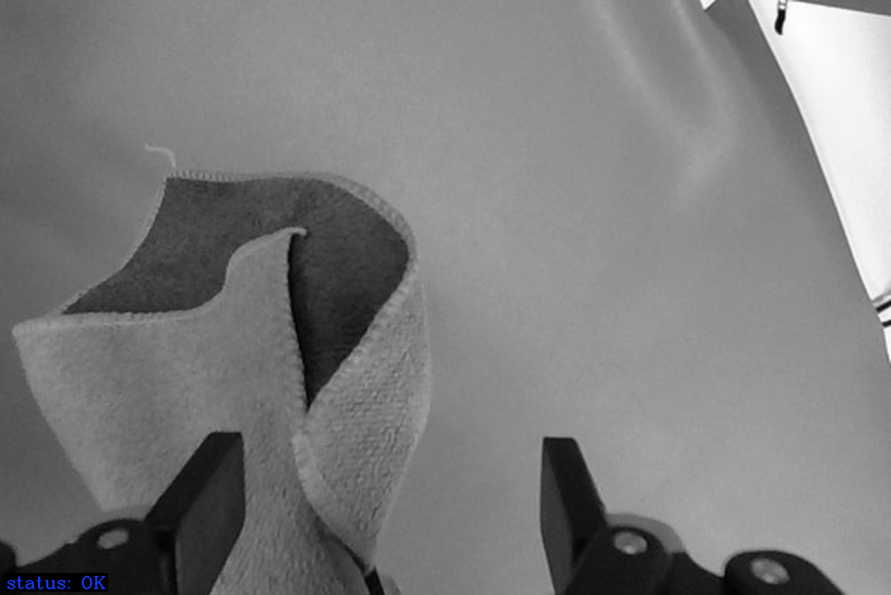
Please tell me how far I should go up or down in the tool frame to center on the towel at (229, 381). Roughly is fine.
2 centimetres up
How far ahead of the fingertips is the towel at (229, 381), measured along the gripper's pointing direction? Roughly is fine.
Around 2 centimetres
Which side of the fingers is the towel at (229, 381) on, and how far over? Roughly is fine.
4 centimetres left
